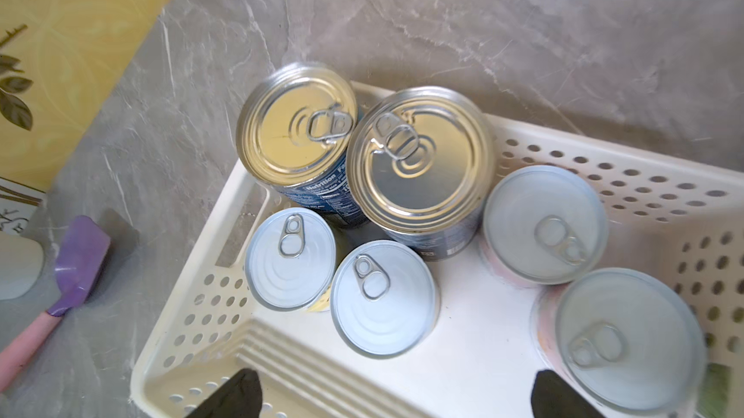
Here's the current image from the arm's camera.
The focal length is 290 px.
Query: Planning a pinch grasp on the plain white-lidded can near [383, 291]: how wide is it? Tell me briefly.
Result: The plain white-lidded can near [383, 291]: about 2.9 in.
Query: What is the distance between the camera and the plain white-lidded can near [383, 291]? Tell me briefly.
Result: Estimated at 8.0 in.
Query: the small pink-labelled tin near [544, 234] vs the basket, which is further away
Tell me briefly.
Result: The basket is deeper.
